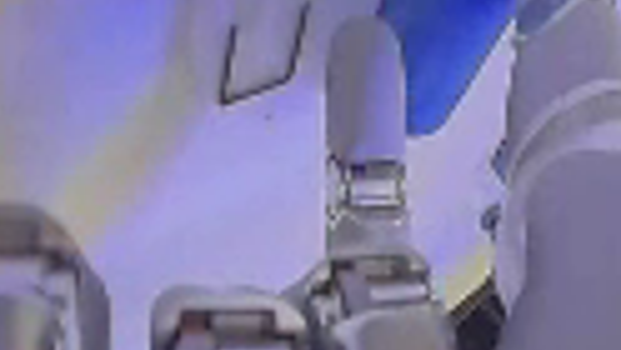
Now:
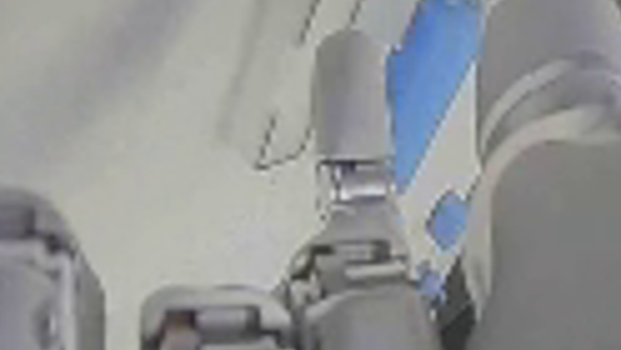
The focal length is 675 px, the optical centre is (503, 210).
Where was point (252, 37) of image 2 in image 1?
out of view
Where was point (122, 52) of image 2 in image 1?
out of view
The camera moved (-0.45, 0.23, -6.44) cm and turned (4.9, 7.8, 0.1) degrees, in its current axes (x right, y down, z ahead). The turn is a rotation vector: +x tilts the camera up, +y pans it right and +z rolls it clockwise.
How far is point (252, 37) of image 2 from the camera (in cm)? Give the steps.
In image 1: out of view, so can't triangulate
Estimated depth ≈ 17.0 cm
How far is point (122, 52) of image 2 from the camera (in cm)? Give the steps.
In image 1: out of view, so can't triangulate
Estimated depth ≈ 13.6 cm
